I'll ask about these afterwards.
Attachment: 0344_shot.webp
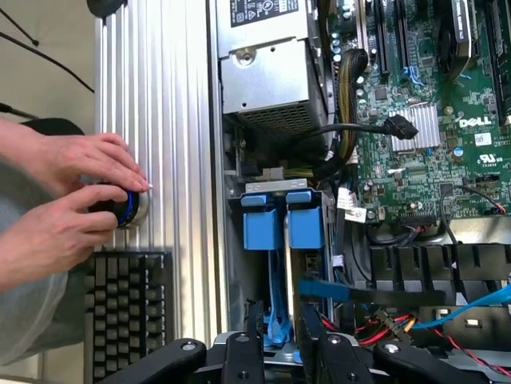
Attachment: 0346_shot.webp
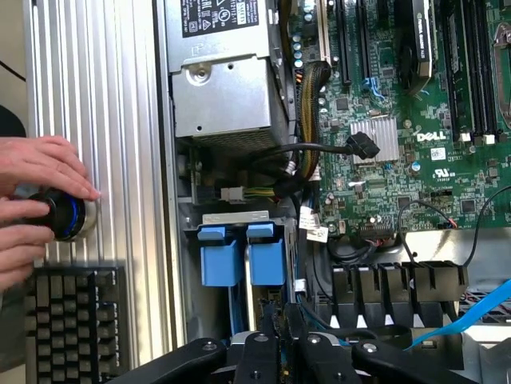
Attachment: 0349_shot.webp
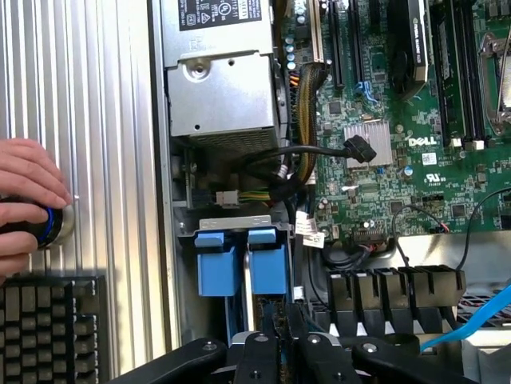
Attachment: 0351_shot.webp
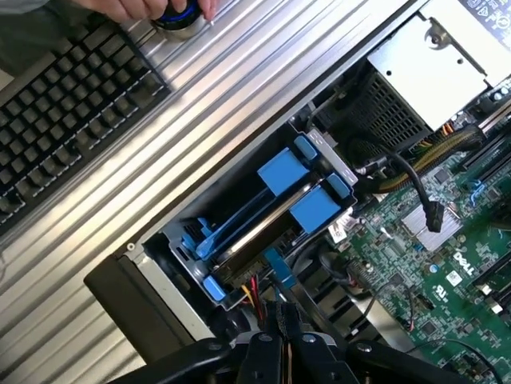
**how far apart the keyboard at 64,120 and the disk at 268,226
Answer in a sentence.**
From the keyboard at 64,120 to the disk at 268,226 it is 10.9 inches.

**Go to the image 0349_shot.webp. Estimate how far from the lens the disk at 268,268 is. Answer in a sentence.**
The distance from the camera to the disk at 268,268 is 7.5 inches.

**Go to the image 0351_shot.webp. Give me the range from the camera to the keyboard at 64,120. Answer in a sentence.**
The keyboard at 64,120 sits 13.6 inches from the camera.

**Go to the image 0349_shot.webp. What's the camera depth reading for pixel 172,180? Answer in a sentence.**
Pixel 172,180 is at a depth of 7.7 inches.

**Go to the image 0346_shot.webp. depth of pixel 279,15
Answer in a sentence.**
From where the picture was taken, pixel 279,15 is about 11.3 inches away.

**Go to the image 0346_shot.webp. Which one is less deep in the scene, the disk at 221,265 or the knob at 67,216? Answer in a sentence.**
For the disk at 221,265 versus the knob at 67,216, closer to the camera is the disk.

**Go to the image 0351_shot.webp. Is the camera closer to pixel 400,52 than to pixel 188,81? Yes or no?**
Yes

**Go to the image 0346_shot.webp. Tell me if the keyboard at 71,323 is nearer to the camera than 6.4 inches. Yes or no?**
No

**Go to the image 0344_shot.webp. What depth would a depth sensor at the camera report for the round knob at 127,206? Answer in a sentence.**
The camera sees the round knob at 127,206 at a depth of 16.2 inches.

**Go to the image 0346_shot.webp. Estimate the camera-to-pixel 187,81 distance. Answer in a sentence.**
In camera coordinates, pixel 187,81 has a depth of 8.0 inches.

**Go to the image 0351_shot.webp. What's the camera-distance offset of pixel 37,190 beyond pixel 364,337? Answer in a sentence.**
Depth-wise, pixel 37,190 exceeds pixel 364,337 by 3.9 inches.

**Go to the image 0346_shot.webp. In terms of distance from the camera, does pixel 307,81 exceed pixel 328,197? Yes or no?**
No

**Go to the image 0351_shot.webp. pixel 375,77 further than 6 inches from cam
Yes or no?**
Yes

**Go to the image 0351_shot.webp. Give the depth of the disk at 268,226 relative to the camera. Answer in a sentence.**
In camera coordinates, the disk at 268,226 has a depth of 8.3 inches.

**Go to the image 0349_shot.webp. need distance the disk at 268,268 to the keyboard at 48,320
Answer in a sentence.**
The vector from the disk at 268,268 to the keyboard at 48,320 has a length of 11.2 inches.

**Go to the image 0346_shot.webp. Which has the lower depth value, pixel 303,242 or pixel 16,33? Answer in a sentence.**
Of pixel 303,242 and pixel 16,33, nearest the camera position is pixel 303,242.

